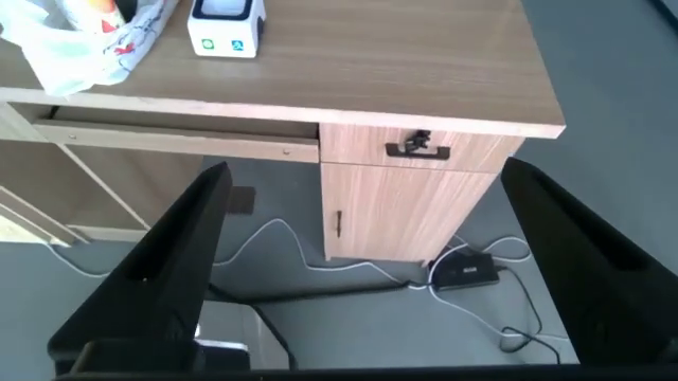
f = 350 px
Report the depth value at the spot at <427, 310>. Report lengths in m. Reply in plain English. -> Approximately 0.956 m.
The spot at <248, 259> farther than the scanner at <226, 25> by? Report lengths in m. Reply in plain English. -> Just about 0.511 m.
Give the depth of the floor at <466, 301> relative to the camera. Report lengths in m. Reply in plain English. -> 0.978 m, roughly.
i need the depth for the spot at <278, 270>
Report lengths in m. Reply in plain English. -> 0.983 m.
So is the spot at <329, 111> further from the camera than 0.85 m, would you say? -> no
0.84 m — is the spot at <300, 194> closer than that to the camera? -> no
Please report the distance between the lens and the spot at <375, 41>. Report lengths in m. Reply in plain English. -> It's roughly 0.569 m from the lens.
